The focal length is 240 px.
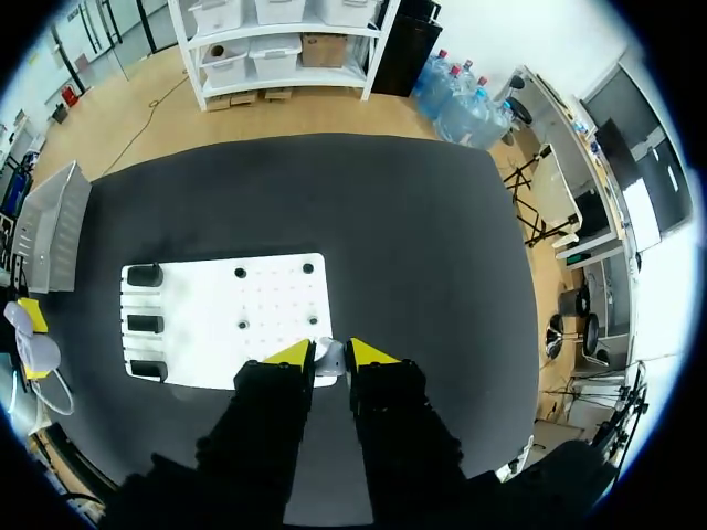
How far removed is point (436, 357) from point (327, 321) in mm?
157

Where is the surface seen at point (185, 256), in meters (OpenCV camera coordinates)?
(-0.201, -0.001, 0.258)

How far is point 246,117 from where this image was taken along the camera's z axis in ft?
3.98

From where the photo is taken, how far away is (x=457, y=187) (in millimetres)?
349

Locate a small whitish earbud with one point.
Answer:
(329, 353)

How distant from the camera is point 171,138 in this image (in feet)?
3.65

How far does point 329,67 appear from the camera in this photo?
1207 millimetres

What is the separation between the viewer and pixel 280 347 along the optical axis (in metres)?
0.24

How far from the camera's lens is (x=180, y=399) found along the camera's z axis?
0.21 m

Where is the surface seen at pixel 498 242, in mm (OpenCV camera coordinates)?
(277, -26, 337)

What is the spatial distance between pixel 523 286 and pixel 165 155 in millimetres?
1778

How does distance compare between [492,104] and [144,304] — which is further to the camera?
[492,104]

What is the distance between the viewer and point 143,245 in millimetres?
249

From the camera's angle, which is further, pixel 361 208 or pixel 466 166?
pixel 466 166

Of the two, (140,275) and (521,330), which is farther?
(521,330)

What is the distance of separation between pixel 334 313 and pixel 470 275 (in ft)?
0.69

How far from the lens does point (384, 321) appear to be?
276 mm

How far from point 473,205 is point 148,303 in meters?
0.51
